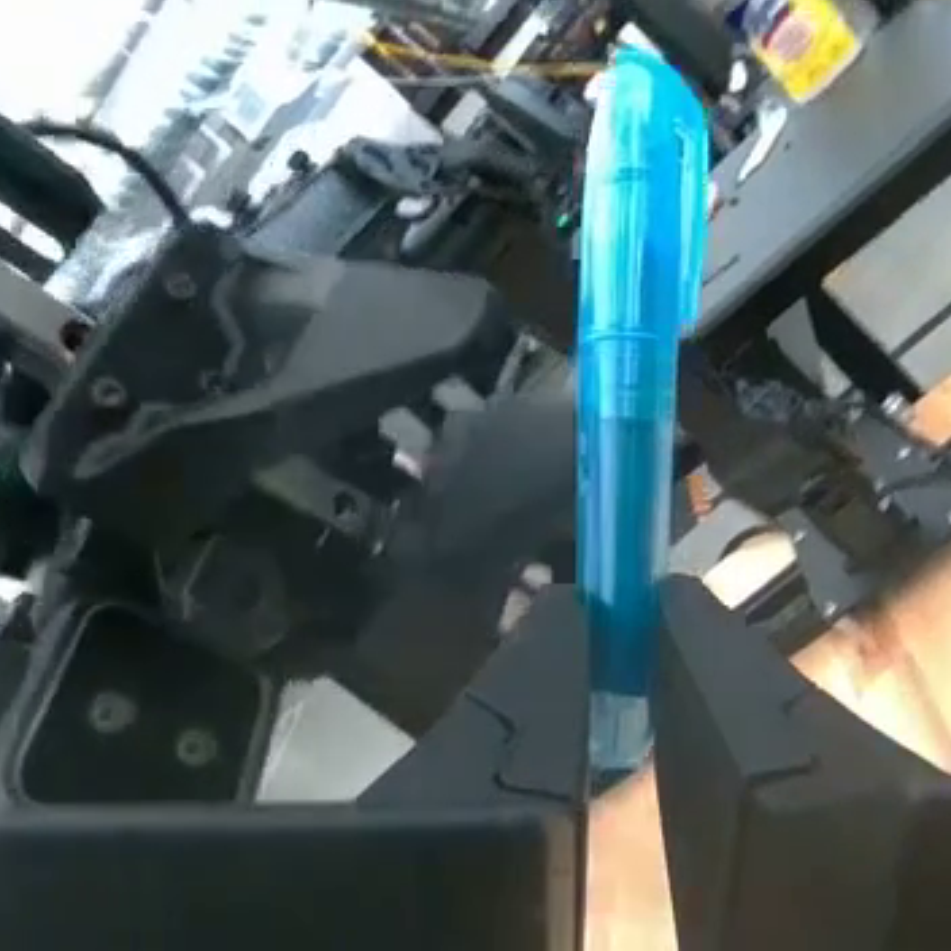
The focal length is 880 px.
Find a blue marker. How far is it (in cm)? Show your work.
Pixel: (647, 158)
Opposite edges: (613, 772), (653, 57)
Apparent size = √((653 - 613)² + (772 - 57)²) = 716 px
Physical size ≈ 8.1 cm
Depth = focal length · physical size / apparent size = 880 · 8.1 / 716 = 10.0 cm
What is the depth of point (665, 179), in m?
0.096
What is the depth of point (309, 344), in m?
0.144
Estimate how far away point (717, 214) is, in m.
1.141
